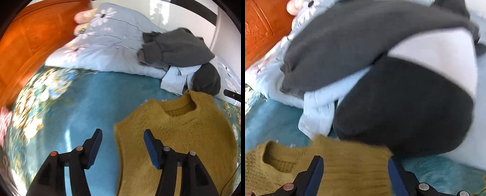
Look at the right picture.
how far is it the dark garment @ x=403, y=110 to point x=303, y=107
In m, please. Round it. 0.24
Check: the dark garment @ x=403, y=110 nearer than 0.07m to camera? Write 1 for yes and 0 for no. 0
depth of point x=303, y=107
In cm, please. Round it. 32
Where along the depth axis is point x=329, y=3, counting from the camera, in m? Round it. 0.63
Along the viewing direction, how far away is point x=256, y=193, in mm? 174
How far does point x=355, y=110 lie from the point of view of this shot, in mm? 190
